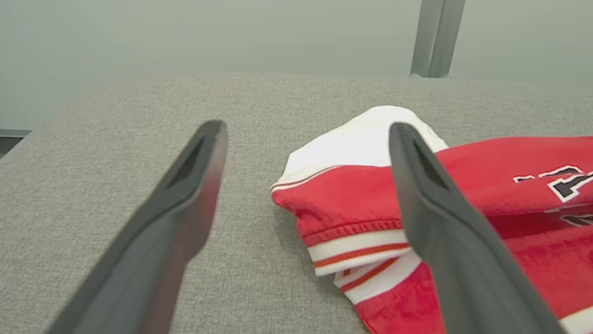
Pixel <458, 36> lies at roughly 74 cm from the camera.
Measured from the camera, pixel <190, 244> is 8 cm away.
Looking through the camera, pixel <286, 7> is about 71 cm away.
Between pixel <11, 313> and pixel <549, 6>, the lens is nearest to pixel <11, 313>.
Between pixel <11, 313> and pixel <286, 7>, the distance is 62 cm.
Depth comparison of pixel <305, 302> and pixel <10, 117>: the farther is pixel <10, 117>.
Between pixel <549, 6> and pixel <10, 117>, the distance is 111 cm.
